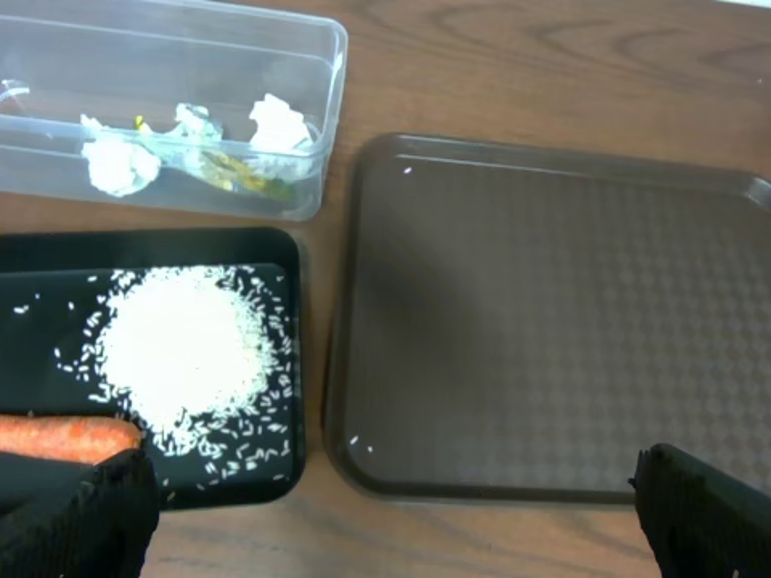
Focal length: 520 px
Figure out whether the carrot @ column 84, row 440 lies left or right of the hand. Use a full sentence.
The lateral correction needed for the carrot @ column 84, row 440 is to the left.
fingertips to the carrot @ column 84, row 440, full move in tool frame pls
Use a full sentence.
The hand-frame displacement from the fingertips to the carrot @ column 84, row 440 is 18.9 cm to the left, 15.0 cm down and 17.3 cm forward.
